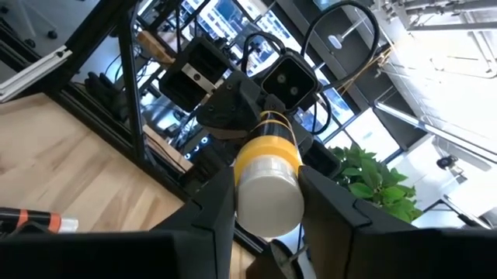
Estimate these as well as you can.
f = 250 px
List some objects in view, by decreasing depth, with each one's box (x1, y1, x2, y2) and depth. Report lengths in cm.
- wooden block: [137, 31, 175, 68], 138.6 cm
- green leafy plant: [331, 144, 422, 222], 48.0 cm
- black and orange marker: [0, 208, 78, 233], 28.0 cm

